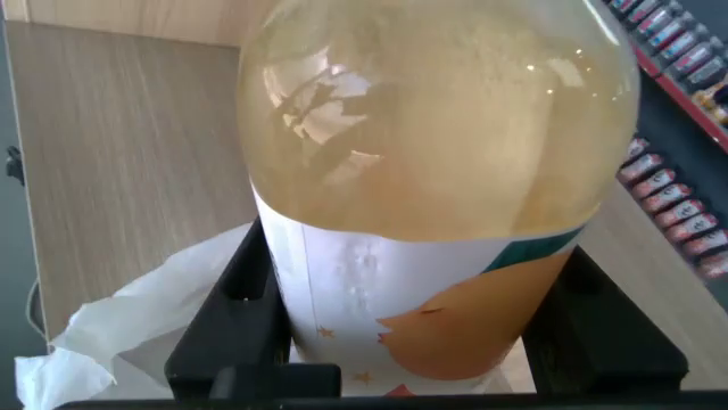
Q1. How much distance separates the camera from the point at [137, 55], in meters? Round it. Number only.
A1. 0.48

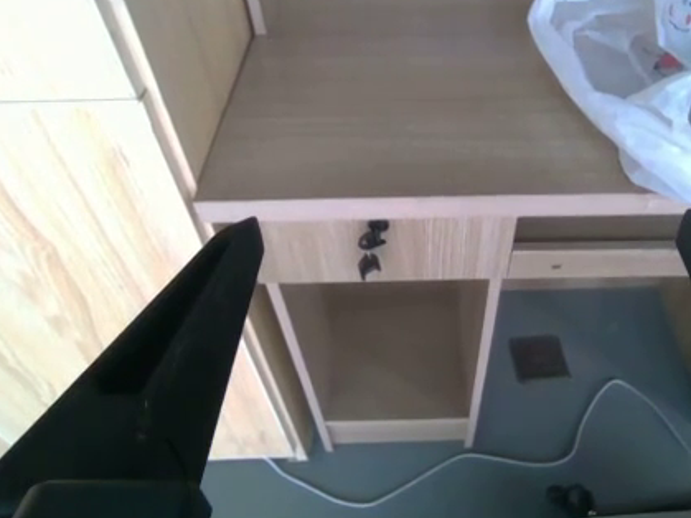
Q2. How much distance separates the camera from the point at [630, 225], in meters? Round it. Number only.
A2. 0.55

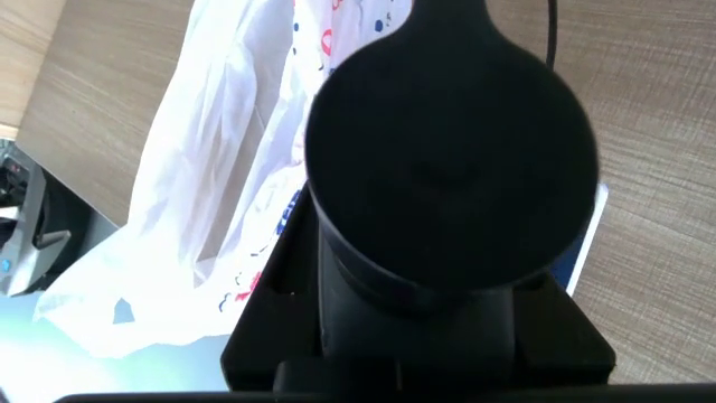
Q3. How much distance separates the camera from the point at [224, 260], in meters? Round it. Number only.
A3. 0.26

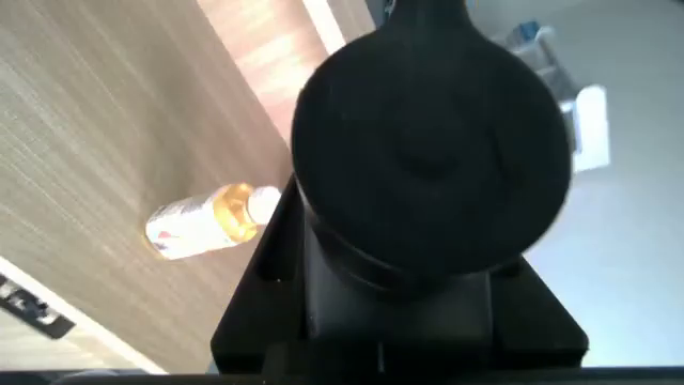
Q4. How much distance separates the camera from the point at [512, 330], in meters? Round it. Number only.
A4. 0.07

